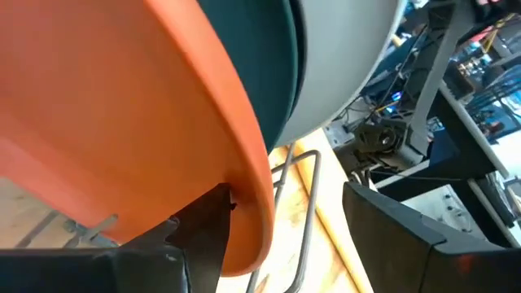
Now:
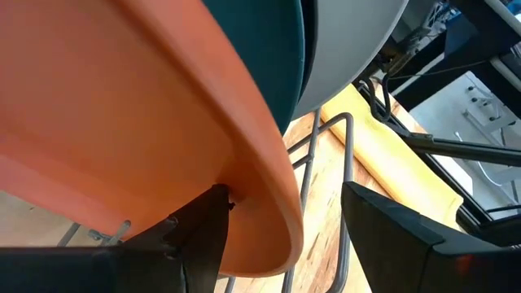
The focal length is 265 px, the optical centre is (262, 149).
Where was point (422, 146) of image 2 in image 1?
hidden
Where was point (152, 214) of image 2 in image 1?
hidden
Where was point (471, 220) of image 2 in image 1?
out of view
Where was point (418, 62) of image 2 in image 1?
[405, 163]
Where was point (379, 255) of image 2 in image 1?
on the gripper
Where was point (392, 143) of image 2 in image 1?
hidden
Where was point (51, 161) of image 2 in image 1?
[67, 187]
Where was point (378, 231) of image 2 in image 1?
on the gripper
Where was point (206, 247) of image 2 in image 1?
on the gripper
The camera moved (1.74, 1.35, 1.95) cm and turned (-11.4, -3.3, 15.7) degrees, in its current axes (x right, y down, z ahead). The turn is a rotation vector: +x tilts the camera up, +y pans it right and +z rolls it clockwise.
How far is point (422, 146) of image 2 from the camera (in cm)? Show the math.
Same point in image 1: hidden, so can't triangulate
Estimated depth: about 45.2 cm
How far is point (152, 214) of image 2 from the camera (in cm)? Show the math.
Same point in image 1: hidden, so can't triangulate
Estimated depth: about 15.7 cm
